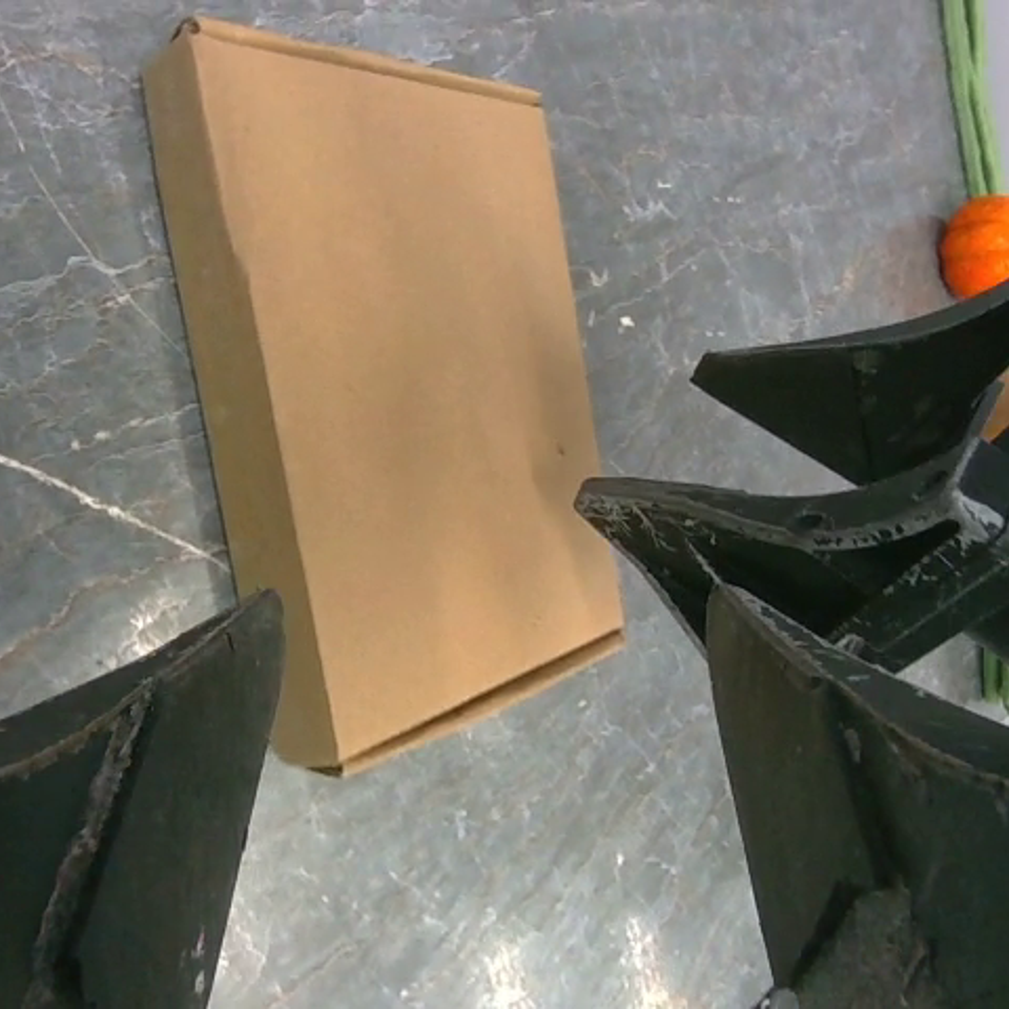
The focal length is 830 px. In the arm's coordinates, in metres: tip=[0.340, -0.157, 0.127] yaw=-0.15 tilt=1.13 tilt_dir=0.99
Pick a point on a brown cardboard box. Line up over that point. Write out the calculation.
Brown cardboard box: pixel (362, 221)
Where the gripper would land: (223, 605)
Error right in the image ≈ 0.022 m
Error up in the image ≈ 0.109 m
Image right, in the arm's axes = (cos(yaw), sin(yaw)) = (cos(-0.15), sin(-0.15)) = (0.989, -0.149)
Image up, in the arm's axes = (-sin(yaw), cos(yaw)) = (0.149, 0.989)
Move = error right * image right + error up * image up = 0.022 * (0.989, -0.149) + 0.109 * (0.149, 0.989) = (0.038, 0.105) m
Target = tip + move = (0.340, -0.157) + (0.038, 0.105) = (0.378, -0.052) m
Distance to move = sqrt(0.038^2 + 0.105^2) = 0.112 m
Lined up already (within 0.02 m)? 0.112 >= 0.02, so no
